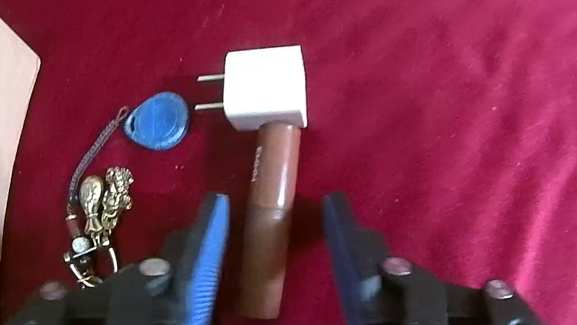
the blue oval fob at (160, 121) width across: 1.2 in
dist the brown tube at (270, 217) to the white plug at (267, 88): 1.8 in
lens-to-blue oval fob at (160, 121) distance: 5.9 in
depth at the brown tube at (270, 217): 4.7 in
